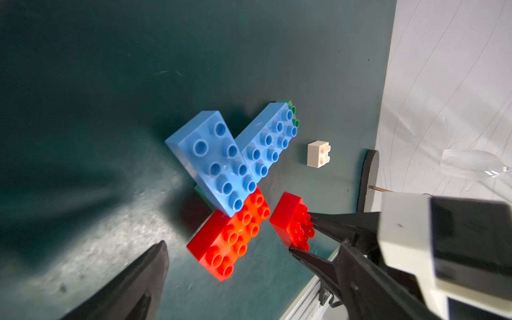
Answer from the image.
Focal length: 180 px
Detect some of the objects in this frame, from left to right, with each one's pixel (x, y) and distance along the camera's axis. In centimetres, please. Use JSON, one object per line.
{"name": "blue toy brick", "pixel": [205, 146], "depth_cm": 10.3}
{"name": "blue toy brick", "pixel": [261, 143], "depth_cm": 13.9}
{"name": "white toy brick", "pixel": [318, 151], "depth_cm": 25.8}

